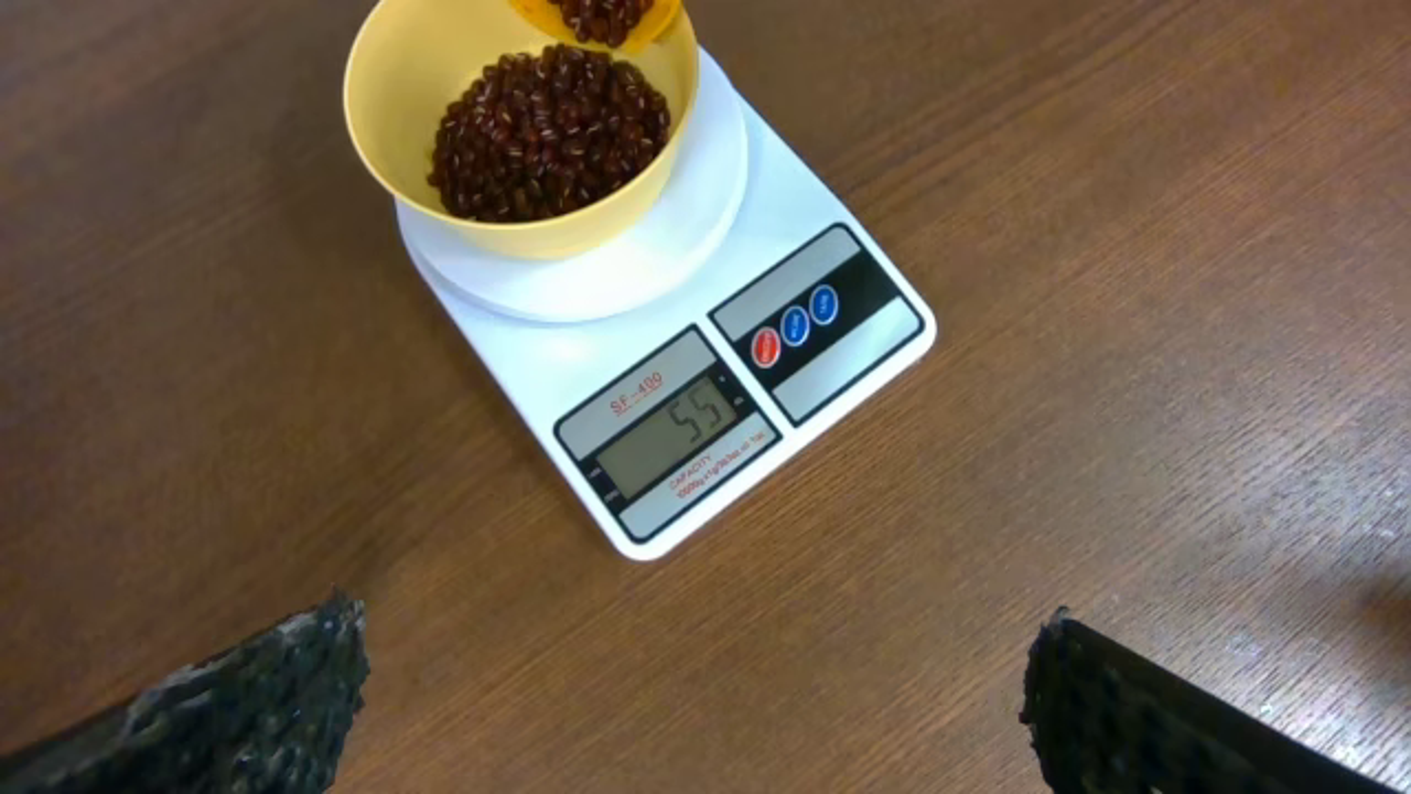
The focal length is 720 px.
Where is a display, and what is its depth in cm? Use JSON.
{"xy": [693, 417], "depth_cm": 27.1}
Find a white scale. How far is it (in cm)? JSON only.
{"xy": [684, 349], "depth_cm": 27.6}
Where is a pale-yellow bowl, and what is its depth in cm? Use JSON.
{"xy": [428, 43], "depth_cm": 26.4}
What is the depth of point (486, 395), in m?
0.296
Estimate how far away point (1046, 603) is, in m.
0.266
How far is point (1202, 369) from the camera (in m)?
0.290
